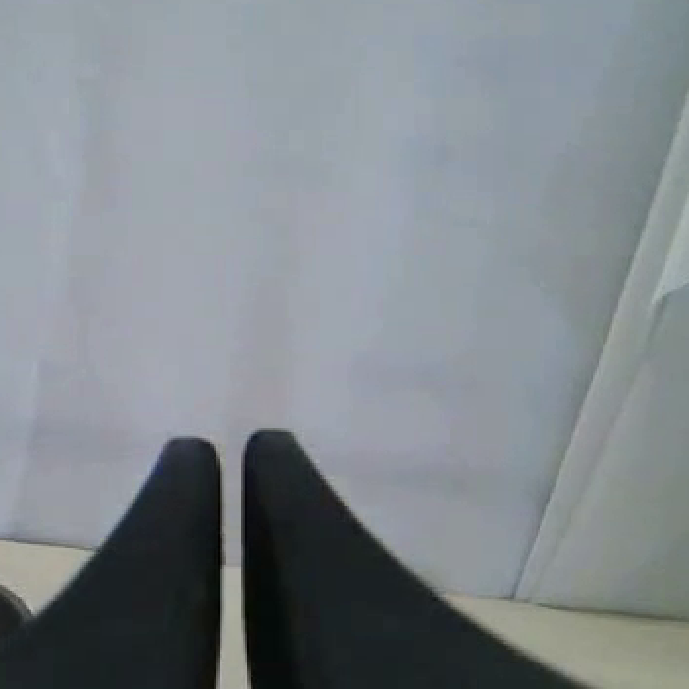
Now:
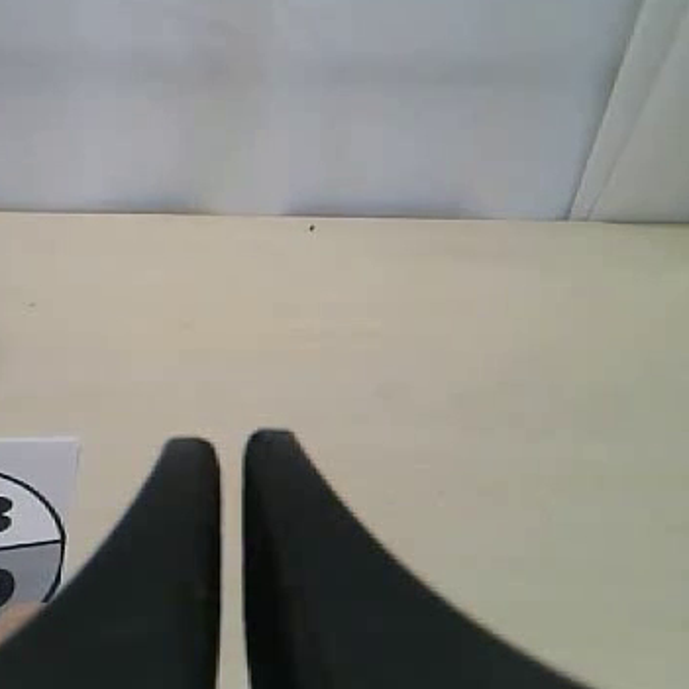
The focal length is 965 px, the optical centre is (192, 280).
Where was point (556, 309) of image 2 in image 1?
out of view
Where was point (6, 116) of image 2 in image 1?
[79, 474]
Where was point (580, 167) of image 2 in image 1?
[524, 558]
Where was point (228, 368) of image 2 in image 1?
out of view
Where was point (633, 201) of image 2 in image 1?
[566, 589]
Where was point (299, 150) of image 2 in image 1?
hidden
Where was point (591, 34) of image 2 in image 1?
[530, 462]
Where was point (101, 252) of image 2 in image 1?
hidden
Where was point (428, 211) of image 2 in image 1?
hidden
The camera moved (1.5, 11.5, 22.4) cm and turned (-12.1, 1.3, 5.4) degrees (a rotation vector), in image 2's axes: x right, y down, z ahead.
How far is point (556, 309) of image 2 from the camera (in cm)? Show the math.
In image 1: out of view, so can't triangulate
Estimated depth: about 60.7 cm
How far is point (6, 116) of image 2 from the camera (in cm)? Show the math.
In image 1: (79, 474)
Lens distortion: small
Without the rotation = (79, 474) rotated by (12.1, -1.3, -5.4) degrees = (68, 279)
Disparity in y = 279 - 116 = 163 px
Pixels from centre = 279 - 280 = -1 px
Depth = (focal length * move down - pixels from centre * move ahead) / disparity = (965 * 11.5 - (-1) * 22.4) / 163 = (11097.5 - (-22.4)) / 163 = 11119.9 / 163 = 68.2 cm
